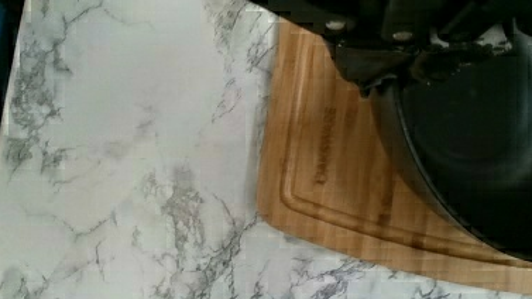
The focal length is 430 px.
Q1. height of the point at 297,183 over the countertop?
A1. about 1.9 centimeters

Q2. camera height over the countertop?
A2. about 29.2 centimeters

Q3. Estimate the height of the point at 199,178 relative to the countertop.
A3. about 0.0 centimeters

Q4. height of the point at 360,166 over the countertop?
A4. about 1.9 centimeters

